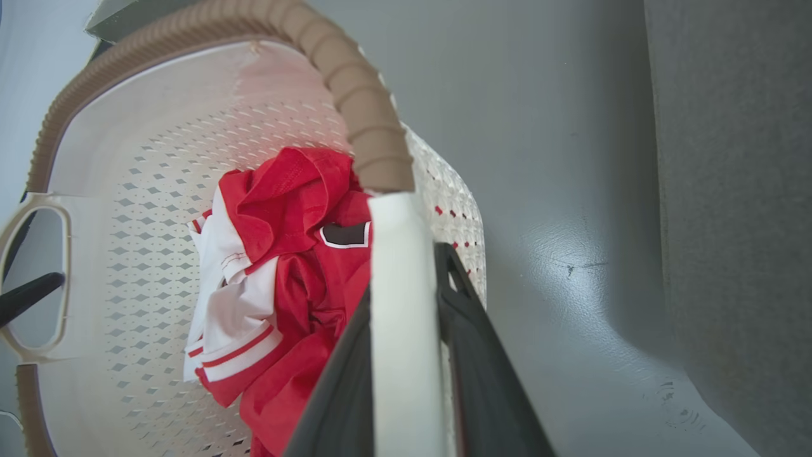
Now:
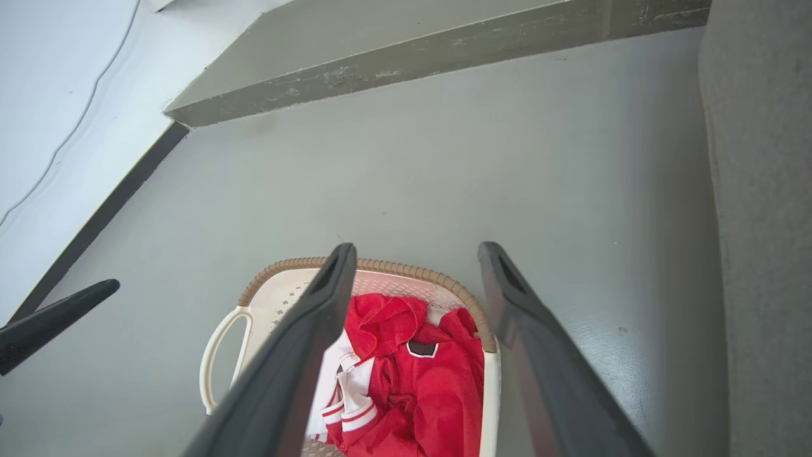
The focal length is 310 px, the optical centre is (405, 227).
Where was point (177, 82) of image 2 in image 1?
out of view
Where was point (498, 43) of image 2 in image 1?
out of view
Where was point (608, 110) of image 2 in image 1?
out of view
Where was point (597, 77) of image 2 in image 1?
out of view
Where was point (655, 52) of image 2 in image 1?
out of view
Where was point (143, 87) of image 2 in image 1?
out of view
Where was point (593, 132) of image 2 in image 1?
out of view
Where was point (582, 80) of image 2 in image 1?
out of view
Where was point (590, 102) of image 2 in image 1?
out of view
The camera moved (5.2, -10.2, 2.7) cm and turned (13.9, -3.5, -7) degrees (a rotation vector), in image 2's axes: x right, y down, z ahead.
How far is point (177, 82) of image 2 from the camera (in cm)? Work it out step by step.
Same point in image 1: out of view, so can't triangulate
Depth ~ 79.0 cm
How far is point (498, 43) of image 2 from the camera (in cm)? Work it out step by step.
Same point in image 1: out of view, so can't triangulate
Depth ~ 48.8 cm
